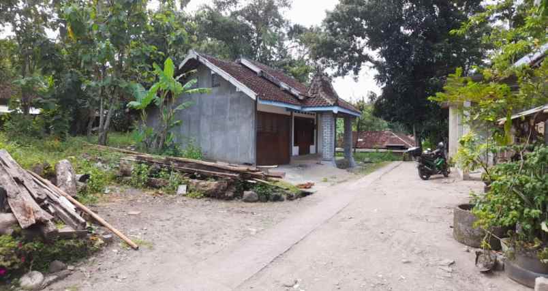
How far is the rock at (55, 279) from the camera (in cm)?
377.5
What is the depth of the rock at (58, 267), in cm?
394.9
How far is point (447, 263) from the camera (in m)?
4.270
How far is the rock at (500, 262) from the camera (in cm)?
408.2
